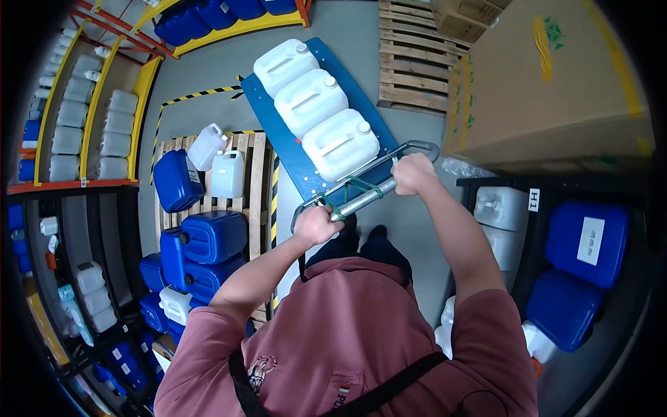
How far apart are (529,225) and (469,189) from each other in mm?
618

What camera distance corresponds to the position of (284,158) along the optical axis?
4.090ft

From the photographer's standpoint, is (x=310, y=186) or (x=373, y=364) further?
(x=310, y=186)

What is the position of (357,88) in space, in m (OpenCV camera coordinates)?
(0.129, -0.715, 1.180)

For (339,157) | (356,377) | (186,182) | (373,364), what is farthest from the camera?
(186,182)

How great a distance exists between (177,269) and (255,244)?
0.596 meters

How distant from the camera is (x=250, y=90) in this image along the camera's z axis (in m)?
1.245

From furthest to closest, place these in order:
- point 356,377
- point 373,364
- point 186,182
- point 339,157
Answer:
1. point 186,182
2. point 339,157
3. point 373,364
4. point 356,377

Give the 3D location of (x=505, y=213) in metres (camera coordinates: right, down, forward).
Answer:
(0.832, 0.046, 0.808)

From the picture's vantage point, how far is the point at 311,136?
81.0 cm

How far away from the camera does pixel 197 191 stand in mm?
1263

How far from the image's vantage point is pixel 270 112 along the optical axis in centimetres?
122.1

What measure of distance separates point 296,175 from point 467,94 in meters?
1.096

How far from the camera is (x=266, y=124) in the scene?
1.250m

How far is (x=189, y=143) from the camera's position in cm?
132.6

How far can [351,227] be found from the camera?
51.43 inches

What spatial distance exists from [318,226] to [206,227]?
0.818m

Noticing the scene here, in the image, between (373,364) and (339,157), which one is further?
(339,157)

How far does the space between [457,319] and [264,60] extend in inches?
44.33

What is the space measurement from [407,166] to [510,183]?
0.689 meters

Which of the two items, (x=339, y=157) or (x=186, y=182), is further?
(x=186, y=182)

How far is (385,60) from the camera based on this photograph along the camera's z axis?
3.924 feet

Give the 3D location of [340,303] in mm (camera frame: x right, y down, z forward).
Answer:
(6, 155, 309)
